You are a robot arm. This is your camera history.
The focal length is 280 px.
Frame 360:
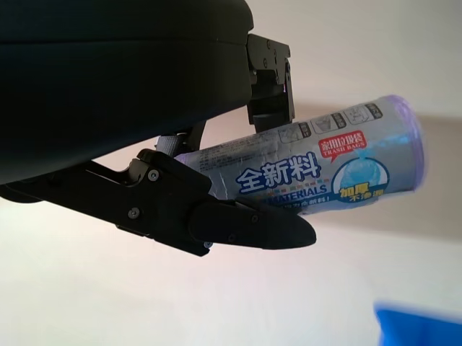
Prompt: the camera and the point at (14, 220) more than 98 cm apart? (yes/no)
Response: no

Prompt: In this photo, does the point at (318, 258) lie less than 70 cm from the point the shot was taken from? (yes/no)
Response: yes

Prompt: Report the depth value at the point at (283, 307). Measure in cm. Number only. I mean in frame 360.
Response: 40.2

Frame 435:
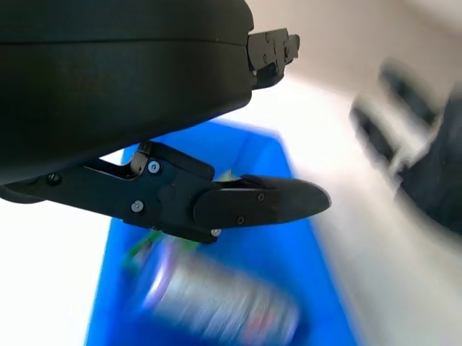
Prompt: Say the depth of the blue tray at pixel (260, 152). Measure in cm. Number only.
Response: 32.9

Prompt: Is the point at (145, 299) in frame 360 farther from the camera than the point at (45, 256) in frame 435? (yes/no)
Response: yes

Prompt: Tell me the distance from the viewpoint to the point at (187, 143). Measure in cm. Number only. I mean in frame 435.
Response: 30.2

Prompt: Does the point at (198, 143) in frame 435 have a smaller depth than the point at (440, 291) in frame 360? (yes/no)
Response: yes

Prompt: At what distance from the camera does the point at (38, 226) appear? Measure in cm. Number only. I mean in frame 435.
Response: 23.4

